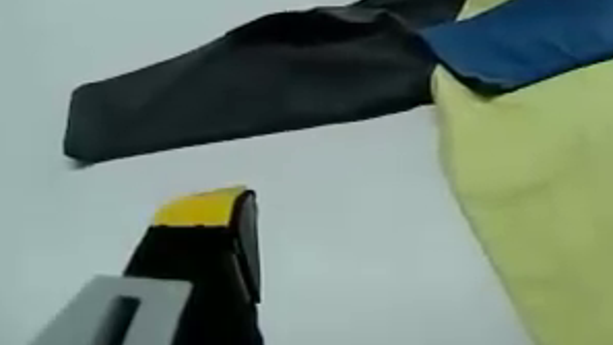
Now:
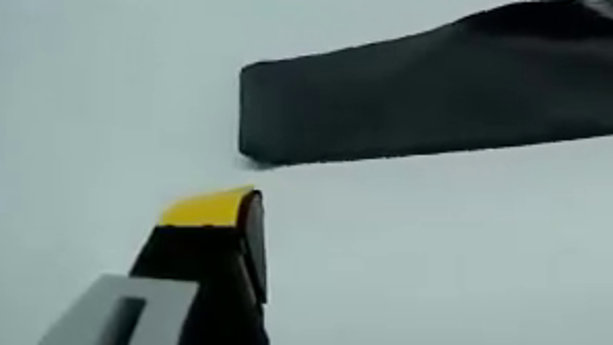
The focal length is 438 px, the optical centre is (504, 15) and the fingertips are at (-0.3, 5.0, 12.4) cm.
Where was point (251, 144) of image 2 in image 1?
[74, 148]
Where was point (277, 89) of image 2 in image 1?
[97, 104]
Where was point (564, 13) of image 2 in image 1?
[306, 21]
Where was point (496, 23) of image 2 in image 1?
[253, 34]
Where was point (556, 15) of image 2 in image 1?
[298, 24]
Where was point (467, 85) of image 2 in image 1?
[226, 89]
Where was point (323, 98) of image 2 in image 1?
[127, 107]
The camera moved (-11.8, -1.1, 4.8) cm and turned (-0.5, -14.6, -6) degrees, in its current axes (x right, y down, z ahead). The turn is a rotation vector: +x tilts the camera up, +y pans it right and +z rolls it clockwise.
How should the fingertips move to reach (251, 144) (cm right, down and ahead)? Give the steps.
In image 1: (74, 148)
Lens distortion: too large to triangulate
Estimated depth: about 22.7 cm
Right of the camera: about -15.5 cm
Down from the camera: about 7.9 cm
Offset = (right, down, depth) - fingertips = (-15.5, 7.9, 22.7) - (-0.3, 5.0, 12.4) = (-15.2, 2.9, 10.3) cm
Between the fingers? no
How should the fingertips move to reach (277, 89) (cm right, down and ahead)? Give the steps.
In image 1: (97, 104)
Lens distortion: too large to triangulate
Estimated depth: about 26.7 cm
Right of the camera: about -15.5 cm
Down from the camera: about 5.1 cm
Offset = (right, down, depth) - fingertips = (-15.5, 5.1, 26.7) - (-0.3, 5.0, 12.4) = (-15.2, 0.1, 14.3) cm
Between the fingers? no
